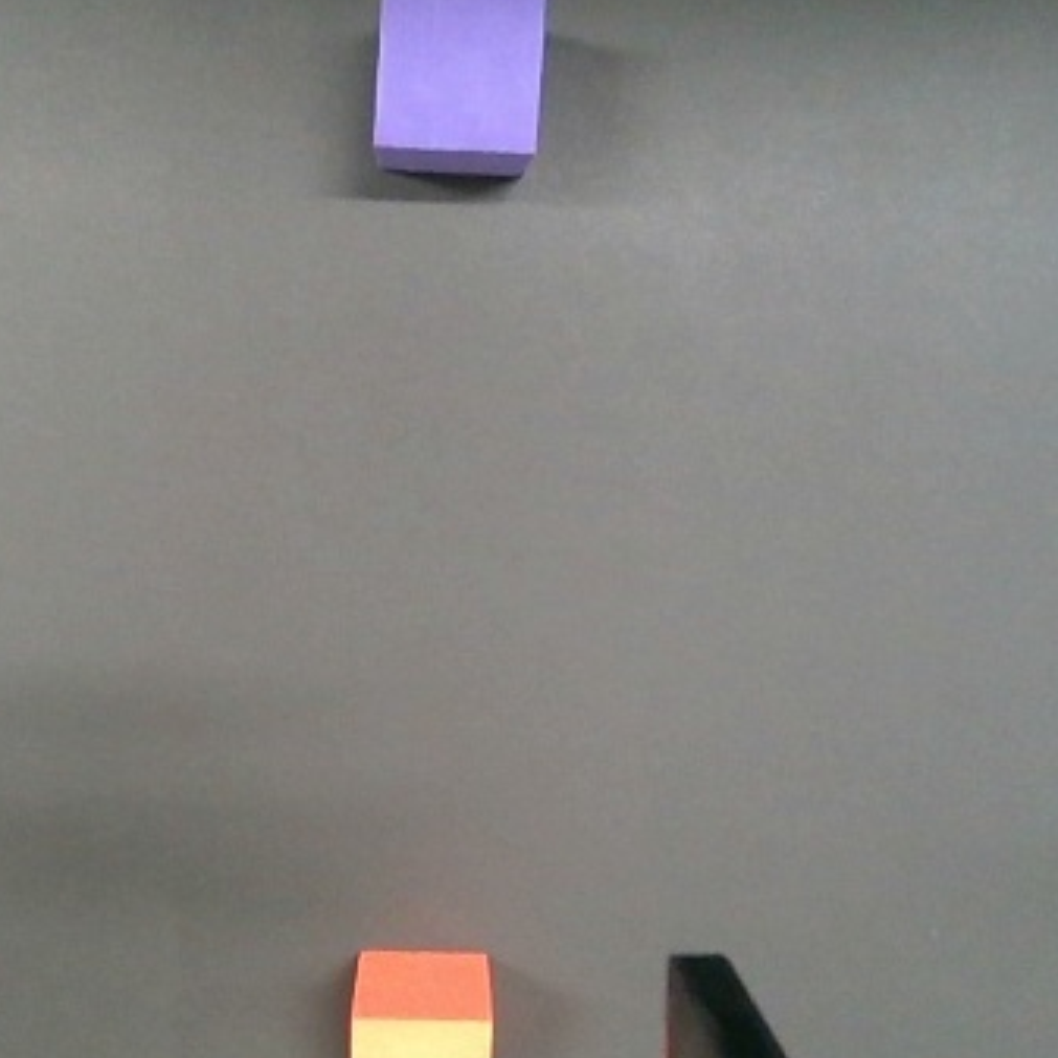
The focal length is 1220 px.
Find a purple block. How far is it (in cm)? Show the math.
Location: (459, 45)
Edge pixels: (377, 73), (537, 82)
Apparent span = √((537 - 377)² + (82 - 73)²) = 160 px
Physical span ≈ 5.9 cm
Distance from the camera = focal length × physical span / apparent span = 1220 × 5.9 / 160 = 45.0 cm
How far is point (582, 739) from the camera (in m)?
0.549
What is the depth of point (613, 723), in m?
0.547
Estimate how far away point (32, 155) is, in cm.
51.8
